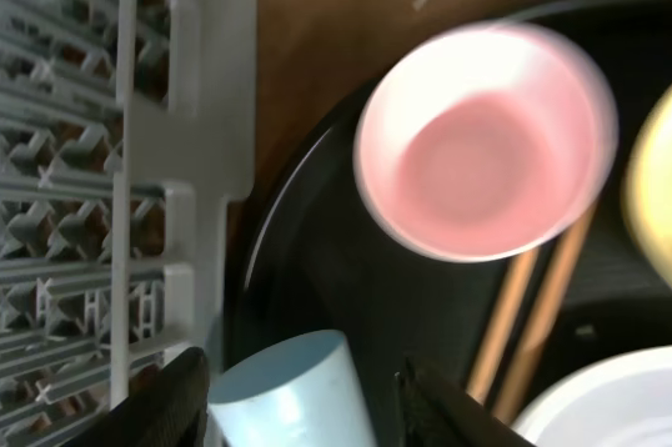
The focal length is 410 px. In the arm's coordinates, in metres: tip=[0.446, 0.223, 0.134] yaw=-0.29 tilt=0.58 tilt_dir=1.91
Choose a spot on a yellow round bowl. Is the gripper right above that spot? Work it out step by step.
Yellow round bowl: pixel (666, 174)
Where the gripper would land: (391, 293)
Error right in the picture ≈ 0.120 m
Error up in the picture ≈ 0.059 m
Picture right, in the arm's axes = (cos(yaw), sin(yaw)) = (cos(-0.29), sin(-0.29)) = (0.958, -0.286)
Picture up, in the arm's axes = (-sin(yaw), cos(yaw)) = (0.286, 0.958)
Move = error right × picture right + error up × picture up = 0.120 × (0.958, -0.286) + 0.059 × (0.286, 0.958) = (0.132, 0.022) m
Target = tip + move = (0.446, 0.223) + (0.132, 0.022) = (0.578, 0.245) m
Length of the move = √(0.132² + 0.022²) = 0.134 m
Lined up (within 0.02 m)? 0.134 ≥ 0.02, so no
